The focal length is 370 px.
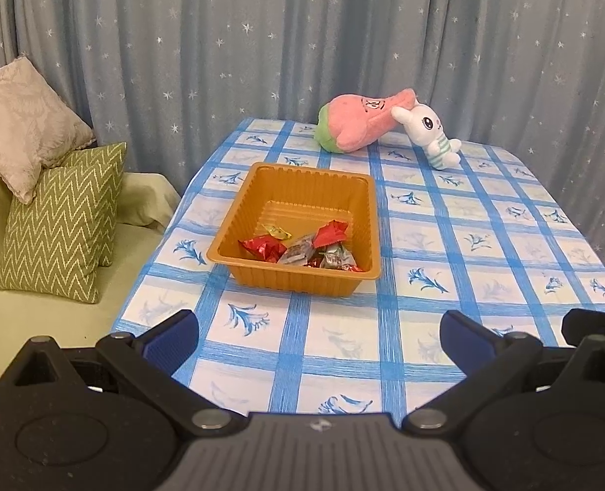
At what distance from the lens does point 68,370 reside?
2.82 inches

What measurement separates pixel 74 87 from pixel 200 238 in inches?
37.85

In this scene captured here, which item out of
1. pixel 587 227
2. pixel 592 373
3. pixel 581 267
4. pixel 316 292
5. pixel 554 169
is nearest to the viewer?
pixel 592 373

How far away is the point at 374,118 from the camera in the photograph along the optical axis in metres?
0.775

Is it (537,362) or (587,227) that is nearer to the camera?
(537,362)

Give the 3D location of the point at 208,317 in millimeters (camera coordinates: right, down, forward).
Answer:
(-116, 90, 443)

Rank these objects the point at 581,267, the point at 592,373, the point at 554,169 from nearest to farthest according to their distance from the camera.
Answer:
1. the point at 592,373
2. the point at 581,267
3. the point at 554,169

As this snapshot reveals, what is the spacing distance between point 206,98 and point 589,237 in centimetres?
151.0

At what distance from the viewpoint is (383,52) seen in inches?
34.76

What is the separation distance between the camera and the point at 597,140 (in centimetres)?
96.7

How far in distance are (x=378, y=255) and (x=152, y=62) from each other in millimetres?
935

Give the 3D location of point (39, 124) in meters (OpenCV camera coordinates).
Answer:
(-0.799, -0.348, 0.862)

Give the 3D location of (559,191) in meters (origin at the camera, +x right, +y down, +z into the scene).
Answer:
(0.954, -0.190, 1.125)

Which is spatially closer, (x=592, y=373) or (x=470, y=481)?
(x=470, y=481)

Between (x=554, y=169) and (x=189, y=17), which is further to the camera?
(x=554, y=169)

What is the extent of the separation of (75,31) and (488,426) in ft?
4.486

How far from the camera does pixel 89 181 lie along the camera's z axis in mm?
862

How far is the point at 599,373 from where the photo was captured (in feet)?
0.220

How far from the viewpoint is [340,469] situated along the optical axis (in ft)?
0.165

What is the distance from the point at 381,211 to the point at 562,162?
2.800 ft

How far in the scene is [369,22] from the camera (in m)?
0.900

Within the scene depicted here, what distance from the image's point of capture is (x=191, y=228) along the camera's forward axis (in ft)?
1.899

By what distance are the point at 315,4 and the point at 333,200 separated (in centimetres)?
58.6
